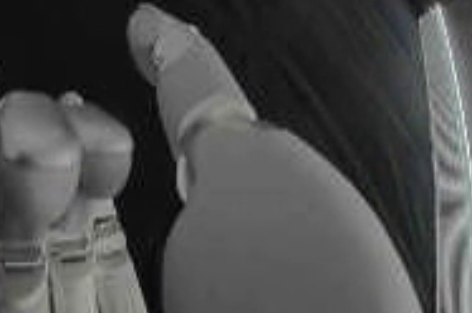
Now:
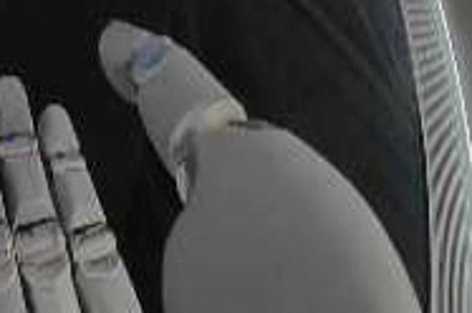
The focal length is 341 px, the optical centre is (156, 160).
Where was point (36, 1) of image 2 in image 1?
[93, 62]
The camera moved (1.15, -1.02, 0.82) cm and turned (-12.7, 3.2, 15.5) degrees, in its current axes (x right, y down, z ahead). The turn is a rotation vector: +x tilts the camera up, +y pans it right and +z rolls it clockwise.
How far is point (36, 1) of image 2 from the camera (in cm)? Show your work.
In image 1: (93, 62)
Lens distortion: too large to triangulate
Estimated depth ~ 66.8 cm
